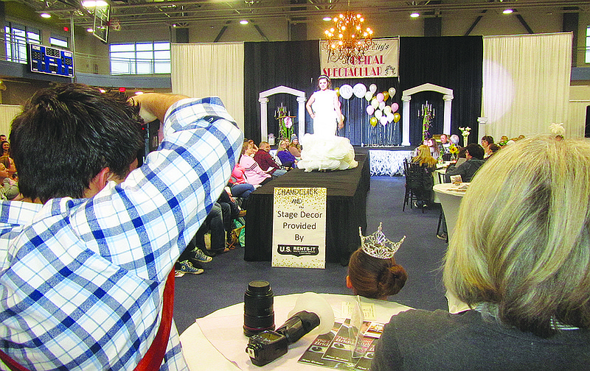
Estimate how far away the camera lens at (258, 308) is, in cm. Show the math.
Opposite edges: (255, 280), (257, 334)
Physical size: about 17.2 cm
Apparent size = sqrt((257 - 255)^2 + (334 - 280)^2) = 54 px
Focal length: about 460 px
Depth = focal length * physical size / apparent size = 460 * 17.2 / 54 = 146.5 cm
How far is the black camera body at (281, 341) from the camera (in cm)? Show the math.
Opposite edges: (248, 356), (320, 318)
Physical size: about 23.9 cm
Apparent size = sqrt((320 - 248)^2 + (356 - 318)^2) = 81 px
Depth = focal length * physical size / apparent size = 460 * 23.9 / 81 = 135.7 cm
